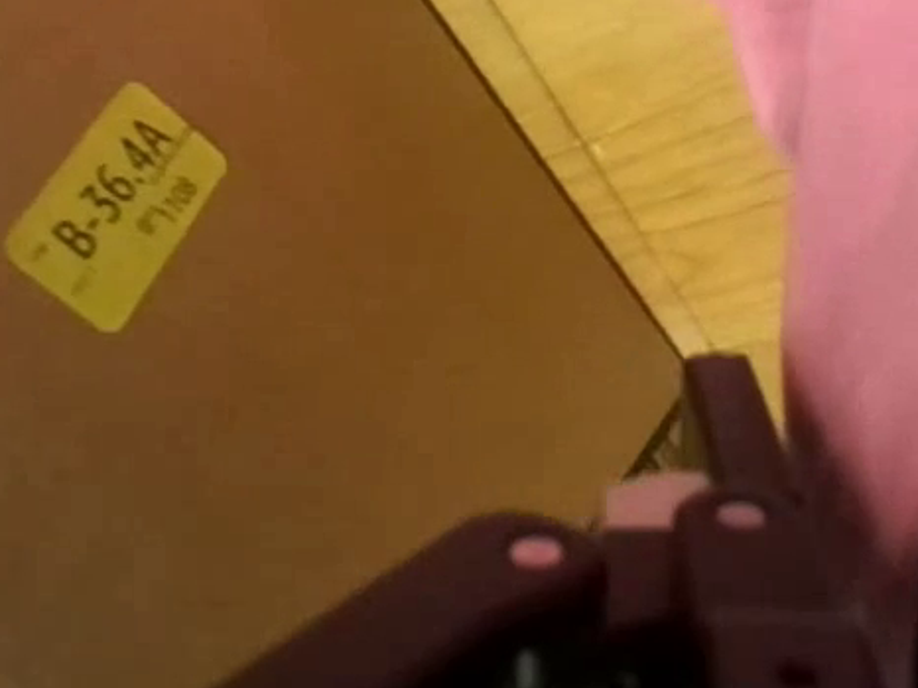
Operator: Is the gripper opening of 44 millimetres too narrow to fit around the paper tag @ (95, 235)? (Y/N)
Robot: N
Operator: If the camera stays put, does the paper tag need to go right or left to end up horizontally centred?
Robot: Right
